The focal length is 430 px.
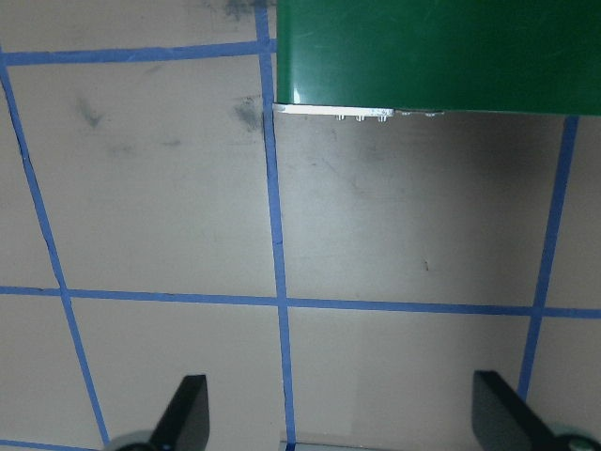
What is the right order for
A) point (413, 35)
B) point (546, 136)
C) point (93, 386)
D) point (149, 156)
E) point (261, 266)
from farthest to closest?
point (93, 386), point (261, 266), point (149, 156), point (546, 136), point (413, 35)

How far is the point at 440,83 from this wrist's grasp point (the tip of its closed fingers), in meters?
0.204

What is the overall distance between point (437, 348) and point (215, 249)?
241mm

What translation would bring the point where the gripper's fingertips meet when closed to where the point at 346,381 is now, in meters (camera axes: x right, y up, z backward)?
(0.033, -0.110, -0.304)

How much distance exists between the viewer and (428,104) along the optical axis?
0.925 feet

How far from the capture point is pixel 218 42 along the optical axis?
35.6cm

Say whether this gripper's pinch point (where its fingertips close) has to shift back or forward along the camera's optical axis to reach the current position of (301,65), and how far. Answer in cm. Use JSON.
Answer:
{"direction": "forward", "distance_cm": 12.6}

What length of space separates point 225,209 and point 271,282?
3.37 inches

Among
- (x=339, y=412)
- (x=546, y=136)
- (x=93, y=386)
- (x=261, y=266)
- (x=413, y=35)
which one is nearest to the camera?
(x=413, y=35)

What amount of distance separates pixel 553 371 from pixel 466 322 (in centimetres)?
10.2

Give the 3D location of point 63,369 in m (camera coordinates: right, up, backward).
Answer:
(-0.289, -0.173, -0.518)

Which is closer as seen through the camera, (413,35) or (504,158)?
(413,35)

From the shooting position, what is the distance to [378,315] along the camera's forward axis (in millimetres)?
429

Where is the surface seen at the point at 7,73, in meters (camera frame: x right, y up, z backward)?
(-0.269, 0.137, -0.391)

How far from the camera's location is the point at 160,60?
0.368m

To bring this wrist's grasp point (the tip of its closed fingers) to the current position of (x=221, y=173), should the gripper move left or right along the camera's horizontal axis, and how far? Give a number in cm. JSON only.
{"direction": "left", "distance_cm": 8.8}

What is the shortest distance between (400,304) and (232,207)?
18.7 centimetres

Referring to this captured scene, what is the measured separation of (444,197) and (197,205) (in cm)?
22.6

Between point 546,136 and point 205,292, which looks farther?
point 205,292

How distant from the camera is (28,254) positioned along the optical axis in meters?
0.462

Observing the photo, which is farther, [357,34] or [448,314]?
[448,314]

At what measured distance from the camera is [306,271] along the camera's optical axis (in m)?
0.422

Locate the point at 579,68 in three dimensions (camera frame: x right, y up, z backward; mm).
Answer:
(168, 96, -264)

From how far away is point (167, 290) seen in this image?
1.490ft

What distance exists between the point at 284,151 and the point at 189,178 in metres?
0.094

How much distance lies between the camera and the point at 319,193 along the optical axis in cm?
39.1

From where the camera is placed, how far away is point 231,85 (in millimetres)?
367
